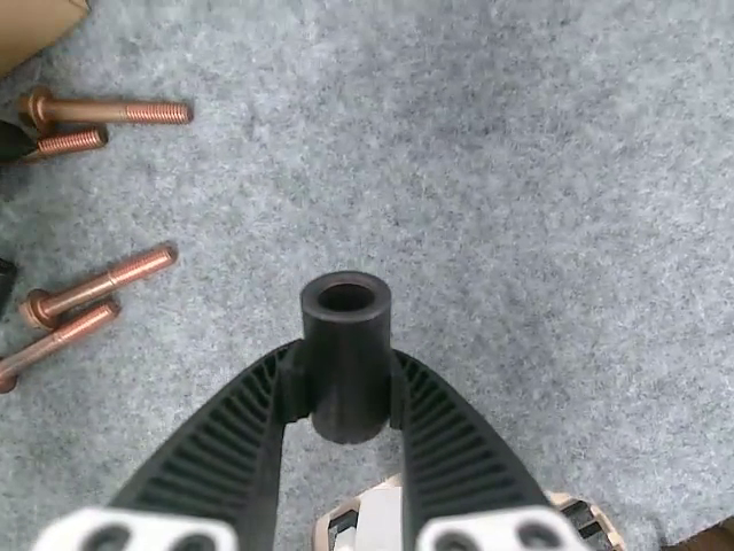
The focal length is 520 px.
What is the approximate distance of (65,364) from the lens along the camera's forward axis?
258mm

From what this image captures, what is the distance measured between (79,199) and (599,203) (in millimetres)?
243

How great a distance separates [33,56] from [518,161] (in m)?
0.233

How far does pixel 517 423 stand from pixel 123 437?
7.66 inches

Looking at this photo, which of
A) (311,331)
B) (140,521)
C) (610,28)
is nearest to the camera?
(140,521)

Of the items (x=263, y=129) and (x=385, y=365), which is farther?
(x=263, y=129)

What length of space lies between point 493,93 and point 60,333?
0.756 ft

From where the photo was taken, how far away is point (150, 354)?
25.5 centimetres

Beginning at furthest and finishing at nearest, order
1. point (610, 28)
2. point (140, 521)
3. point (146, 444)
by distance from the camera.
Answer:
point (146, 444) > point (610, 28) > point (140, 521)

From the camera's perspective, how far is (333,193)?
241 mm

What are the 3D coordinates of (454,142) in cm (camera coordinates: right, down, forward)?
(3.5, -6.0, 23.5)

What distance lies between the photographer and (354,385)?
0.116m

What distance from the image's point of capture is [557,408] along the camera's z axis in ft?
0.800

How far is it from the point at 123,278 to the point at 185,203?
0.148ft

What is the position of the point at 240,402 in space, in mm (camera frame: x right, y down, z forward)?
(-28, 26, 105)

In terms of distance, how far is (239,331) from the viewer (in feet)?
0.822

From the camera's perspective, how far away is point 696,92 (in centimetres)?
22.7

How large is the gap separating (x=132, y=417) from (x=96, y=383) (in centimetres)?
2.4

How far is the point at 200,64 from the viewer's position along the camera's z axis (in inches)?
9.40

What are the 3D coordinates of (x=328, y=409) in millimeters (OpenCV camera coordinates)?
(-12, 31, 120)

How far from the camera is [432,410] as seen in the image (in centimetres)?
10.7

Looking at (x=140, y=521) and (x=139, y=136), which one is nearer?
(x=140, y=521)
